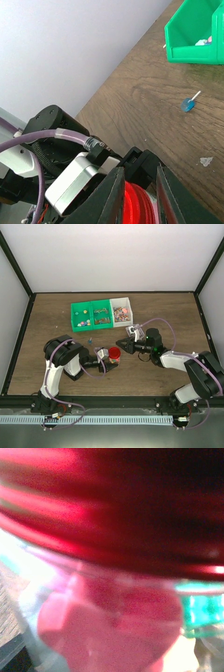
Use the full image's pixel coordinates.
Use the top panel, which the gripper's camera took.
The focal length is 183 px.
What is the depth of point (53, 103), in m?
0.658
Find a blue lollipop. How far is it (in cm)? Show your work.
Position in the image: (188, 104)
Endpoints: (182, 109), (201, 91)
Apparent size = √((201 − 182)² + (109 − 91)²) = 26 px
Actual size ≈ 4.2 cm
Distance = focal length × actual size / apparent size = 183 × 4.2 / 26 = 29.6 cm
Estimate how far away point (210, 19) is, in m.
0.373
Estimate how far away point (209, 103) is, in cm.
27.2
